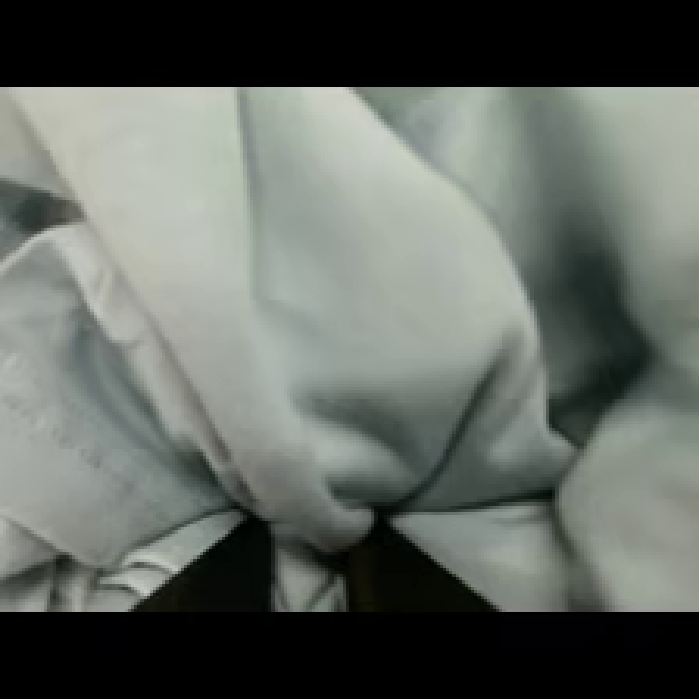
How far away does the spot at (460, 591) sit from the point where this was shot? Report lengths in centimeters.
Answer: Approximately 14.0 centimeters.
